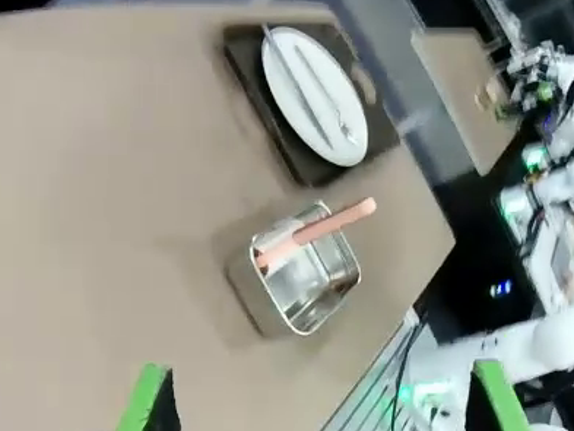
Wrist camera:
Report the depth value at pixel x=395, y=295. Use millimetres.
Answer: 856 mm
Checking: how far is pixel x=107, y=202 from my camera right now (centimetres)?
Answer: 52.0 cm
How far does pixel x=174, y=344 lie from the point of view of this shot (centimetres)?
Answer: 51.5 cm
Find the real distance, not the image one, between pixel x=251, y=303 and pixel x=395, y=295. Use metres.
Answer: 0.344 m
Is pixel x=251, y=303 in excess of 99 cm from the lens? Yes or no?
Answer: No
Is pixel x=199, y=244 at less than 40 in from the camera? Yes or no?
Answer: Yes
